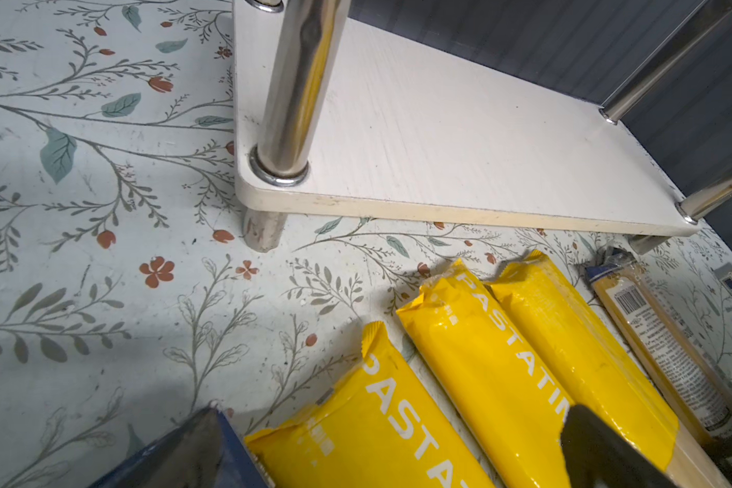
To bring the tool in line with the outermost yellow bag at x=589, y=363, nudge it right.
Ignoring sideways offset, the yellow PASTATIME bag at x=510, y=398 is ahead of the fingertips along the approach axis by 8 cm.
Compared with the fingertips, the yellow PASTATIME bag at x=510, y=398 sits off to the side by 7 cm right.
The outermost yellow bag at x=589, y=363 lies ahead of the gripper tips, along the gripper axis, by 12 cm.
